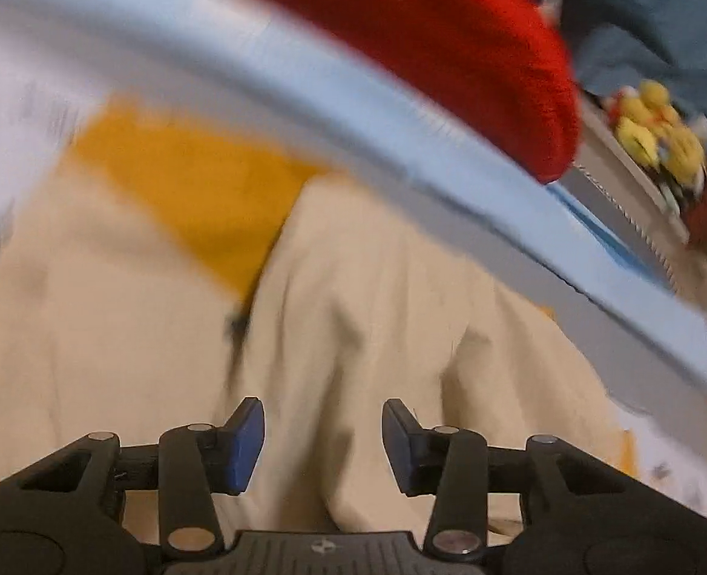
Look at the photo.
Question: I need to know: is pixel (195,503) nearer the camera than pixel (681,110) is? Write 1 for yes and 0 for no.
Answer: 1

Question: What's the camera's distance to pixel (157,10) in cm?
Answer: 38.6 centimeters

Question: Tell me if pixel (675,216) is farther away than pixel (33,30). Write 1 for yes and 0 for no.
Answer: 1

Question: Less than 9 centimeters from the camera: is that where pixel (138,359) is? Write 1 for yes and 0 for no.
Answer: 0

